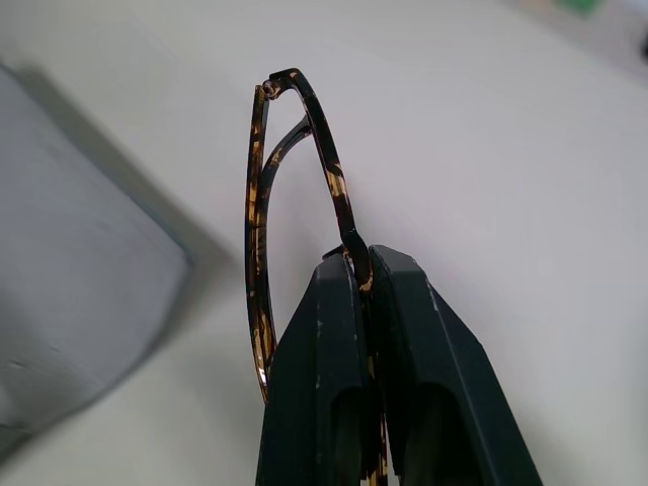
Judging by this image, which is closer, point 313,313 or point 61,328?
point 313,313

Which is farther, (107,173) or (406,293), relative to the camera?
(107,173)

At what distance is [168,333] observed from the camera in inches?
5.22

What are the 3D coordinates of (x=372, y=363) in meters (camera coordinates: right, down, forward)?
(0.010, 0.022, 0.072)

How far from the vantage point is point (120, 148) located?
0.177 metres

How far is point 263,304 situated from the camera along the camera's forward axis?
10.5 centimetres

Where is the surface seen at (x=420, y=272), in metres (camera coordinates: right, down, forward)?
(0.019, 0.006, 0.076)

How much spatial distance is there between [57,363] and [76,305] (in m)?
0.020

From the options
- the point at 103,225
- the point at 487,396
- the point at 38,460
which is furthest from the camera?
the point at 103,225

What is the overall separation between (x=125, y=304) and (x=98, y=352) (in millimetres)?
18

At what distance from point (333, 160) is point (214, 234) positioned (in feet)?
0.252

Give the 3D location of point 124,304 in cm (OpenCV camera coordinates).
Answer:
(-6.7, 2.1, 13.6)

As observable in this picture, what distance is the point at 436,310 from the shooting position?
6.8 cm

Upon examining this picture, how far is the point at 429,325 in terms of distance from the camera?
0.065m

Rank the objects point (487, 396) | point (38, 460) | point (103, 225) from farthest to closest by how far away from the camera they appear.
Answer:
1. point (103, 225)
2. point (38, 460)
3. point (487, 396)

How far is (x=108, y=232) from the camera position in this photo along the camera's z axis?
0.150 m

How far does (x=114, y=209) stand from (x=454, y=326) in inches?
5.49

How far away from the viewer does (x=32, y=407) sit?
0.377 ft

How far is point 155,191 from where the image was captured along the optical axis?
6.53 inches

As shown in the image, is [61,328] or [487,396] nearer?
[487,396]

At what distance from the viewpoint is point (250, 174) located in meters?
0.123

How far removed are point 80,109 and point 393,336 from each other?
0.190m
